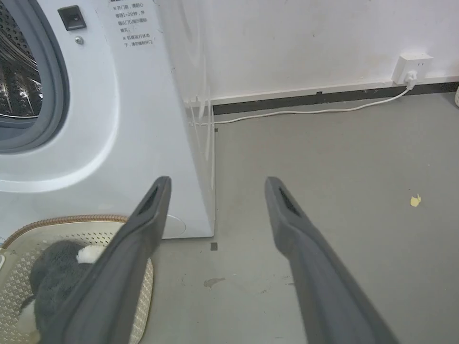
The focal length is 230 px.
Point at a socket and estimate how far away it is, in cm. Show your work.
Location: (416, 62)
Edge pixels: (396, 63), (425, 74)
Size in the image = √((425 - 396)² + (74 - 63)²) = 31 px
Actual size ≈ 10.5 cm
Distance from the camera = focal length × actual size / size in the image = 230 × 10.5 / 31 = 77.9 cm
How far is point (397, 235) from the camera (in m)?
0.513
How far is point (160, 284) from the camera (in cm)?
50.8
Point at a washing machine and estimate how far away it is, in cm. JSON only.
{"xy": [59, 105], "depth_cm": 31.2}
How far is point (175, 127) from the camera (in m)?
0.313
